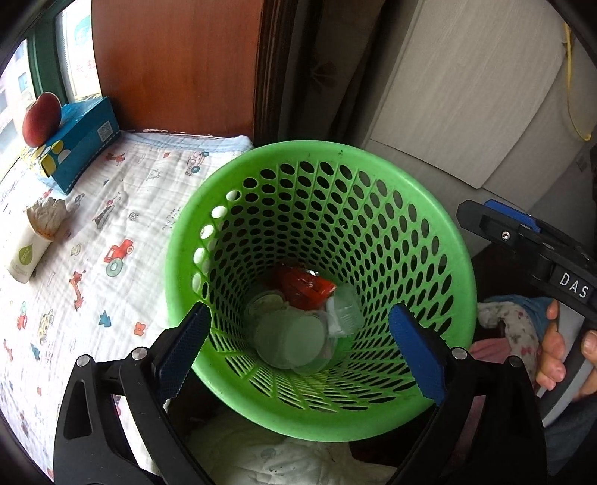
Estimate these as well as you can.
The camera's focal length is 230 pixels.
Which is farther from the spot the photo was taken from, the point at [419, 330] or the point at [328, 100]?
The point at [328, 100].
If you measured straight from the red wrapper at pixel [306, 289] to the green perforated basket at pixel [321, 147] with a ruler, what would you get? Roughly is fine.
8 inches.
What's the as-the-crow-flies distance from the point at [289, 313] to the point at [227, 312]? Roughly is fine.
5 inches.
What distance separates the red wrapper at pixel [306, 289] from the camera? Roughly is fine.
14 inches.
